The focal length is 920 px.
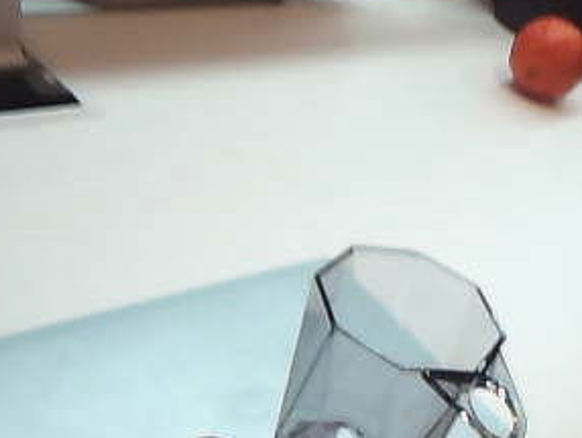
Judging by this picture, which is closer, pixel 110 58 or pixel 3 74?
pixel 3 74

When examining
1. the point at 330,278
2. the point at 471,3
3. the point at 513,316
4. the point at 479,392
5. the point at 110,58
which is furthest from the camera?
the point at 471,3

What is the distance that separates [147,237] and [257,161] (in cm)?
14.1

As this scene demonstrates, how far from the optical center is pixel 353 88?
33.11 inches

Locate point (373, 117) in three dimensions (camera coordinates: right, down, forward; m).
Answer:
(0.071, -0.088, 0.804)

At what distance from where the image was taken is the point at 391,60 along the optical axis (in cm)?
92.1

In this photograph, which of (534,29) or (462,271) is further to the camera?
(534,29)

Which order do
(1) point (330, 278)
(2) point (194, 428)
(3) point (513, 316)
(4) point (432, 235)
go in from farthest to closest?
(4) point (432, 235) → (3) point (513, 316) → (2) point (194, 428) → (1) point (330, 278)

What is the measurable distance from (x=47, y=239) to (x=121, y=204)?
0.063m

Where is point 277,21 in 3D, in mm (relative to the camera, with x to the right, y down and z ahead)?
(-13, -193, 922)

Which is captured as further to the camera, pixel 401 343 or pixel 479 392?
pixel 401 343

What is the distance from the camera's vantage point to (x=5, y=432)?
1.297ft

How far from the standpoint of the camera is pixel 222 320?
1.623 feet

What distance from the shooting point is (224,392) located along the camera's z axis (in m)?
0.450

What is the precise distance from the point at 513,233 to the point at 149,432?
0.379 m

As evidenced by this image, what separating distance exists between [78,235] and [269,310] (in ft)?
0.430

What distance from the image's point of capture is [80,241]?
55.3 cm

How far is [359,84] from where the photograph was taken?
33.45 inches

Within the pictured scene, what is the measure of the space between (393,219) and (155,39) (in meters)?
0.283

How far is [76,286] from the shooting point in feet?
1.708

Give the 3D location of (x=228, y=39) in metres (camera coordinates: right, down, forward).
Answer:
(-0.056, -0.162, 0.854)

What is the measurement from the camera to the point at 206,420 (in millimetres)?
431

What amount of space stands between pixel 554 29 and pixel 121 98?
44.2 centimetres
